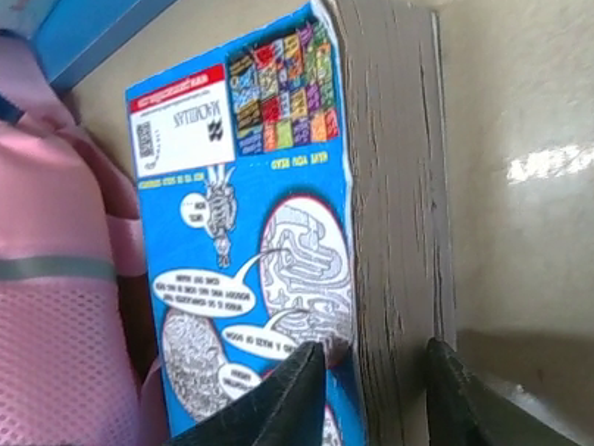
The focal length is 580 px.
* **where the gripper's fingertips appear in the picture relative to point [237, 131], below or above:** below
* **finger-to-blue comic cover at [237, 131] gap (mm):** 71
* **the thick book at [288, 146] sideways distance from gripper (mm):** 21 left
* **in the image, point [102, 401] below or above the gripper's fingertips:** below
